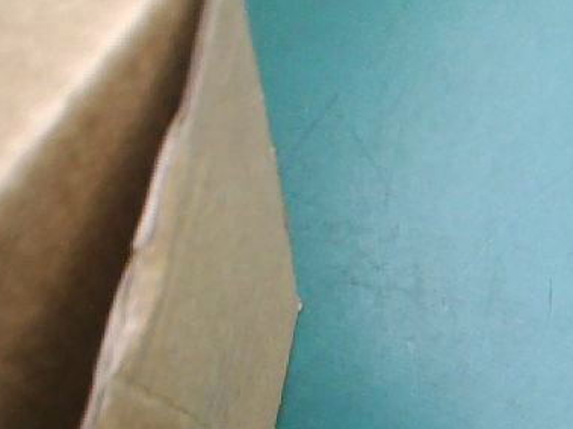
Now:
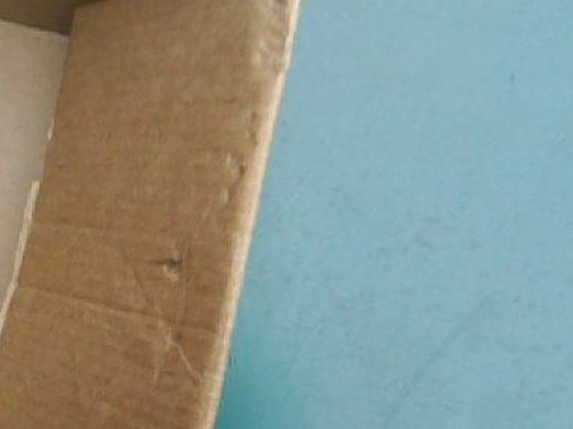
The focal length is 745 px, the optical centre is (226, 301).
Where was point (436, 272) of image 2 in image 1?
out of view
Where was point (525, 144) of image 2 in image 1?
out of view
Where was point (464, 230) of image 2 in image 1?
out of view
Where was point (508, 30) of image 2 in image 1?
out of view
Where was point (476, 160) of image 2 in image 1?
out of view
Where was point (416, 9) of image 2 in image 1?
out of view
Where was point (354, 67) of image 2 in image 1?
out of view
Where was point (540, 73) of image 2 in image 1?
out of view
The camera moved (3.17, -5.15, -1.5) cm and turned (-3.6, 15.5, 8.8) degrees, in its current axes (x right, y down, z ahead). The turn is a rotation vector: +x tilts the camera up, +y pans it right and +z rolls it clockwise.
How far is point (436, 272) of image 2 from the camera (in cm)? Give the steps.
Same point in image 1: out of view, so can't triangulate
Estimated depth ≈ 28.4 cm
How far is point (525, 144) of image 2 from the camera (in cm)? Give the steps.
Same point in image 1: out of view, so can't triangulate
Estimated depth ≈ 28.9 cm
